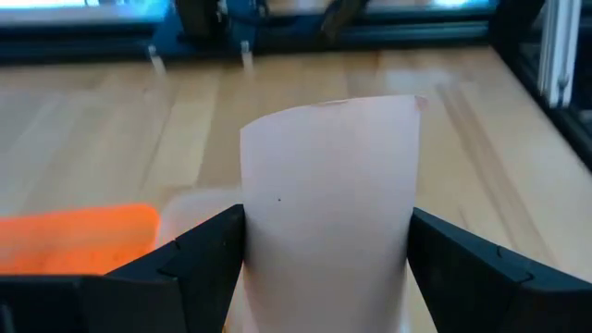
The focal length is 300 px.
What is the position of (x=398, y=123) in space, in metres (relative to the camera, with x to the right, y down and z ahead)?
(0.027, -0.012, 0.080)

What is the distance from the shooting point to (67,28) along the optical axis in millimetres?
386

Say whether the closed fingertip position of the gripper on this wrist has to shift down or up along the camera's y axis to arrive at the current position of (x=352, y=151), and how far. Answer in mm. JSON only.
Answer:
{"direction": "up", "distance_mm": 24}

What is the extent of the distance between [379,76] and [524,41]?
0.589 feet

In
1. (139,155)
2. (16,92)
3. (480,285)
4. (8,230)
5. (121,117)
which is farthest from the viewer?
(16,92)

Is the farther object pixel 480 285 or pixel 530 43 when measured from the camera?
pixel 530 43

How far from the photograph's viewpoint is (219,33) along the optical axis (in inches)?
14.20

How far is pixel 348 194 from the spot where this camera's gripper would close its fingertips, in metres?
0.033

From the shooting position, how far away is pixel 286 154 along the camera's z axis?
80mm

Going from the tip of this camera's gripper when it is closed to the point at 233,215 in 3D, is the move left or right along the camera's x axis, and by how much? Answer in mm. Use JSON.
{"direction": "left", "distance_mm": 30}

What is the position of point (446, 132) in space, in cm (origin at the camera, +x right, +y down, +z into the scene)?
(14.0, -3.5, 28.2)

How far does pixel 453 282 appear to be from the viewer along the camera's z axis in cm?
7.5

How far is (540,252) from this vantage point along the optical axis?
20.7 centimetres

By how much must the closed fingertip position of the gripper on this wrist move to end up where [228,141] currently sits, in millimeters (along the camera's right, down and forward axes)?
(-76, -45, 173)

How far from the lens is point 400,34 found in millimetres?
366

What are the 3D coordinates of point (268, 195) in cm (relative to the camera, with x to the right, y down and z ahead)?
(-0.9, 0.7, 8.6)

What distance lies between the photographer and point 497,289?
6.1 cm

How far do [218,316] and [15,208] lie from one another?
0.269 metres

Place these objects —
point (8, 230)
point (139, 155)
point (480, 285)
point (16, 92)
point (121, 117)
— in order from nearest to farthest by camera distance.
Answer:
point (480, 285) < point (8, 230) < point (139, 155) < point (121, 117) < point (16, 92)

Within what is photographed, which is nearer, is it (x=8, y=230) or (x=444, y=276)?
(x=444, y=276)

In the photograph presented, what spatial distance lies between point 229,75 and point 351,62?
14.6 centimetres

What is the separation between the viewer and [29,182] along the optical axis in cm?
26.0

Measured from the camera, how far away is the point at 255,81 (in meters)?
0.340

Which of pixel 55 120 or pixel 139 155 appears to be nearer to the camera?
pixel 139 155

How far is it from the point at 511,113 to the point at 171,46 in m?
0.377

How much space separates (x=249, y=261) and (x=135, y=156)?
0.227m

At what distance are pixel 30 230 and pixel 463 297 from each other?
0.871 ft
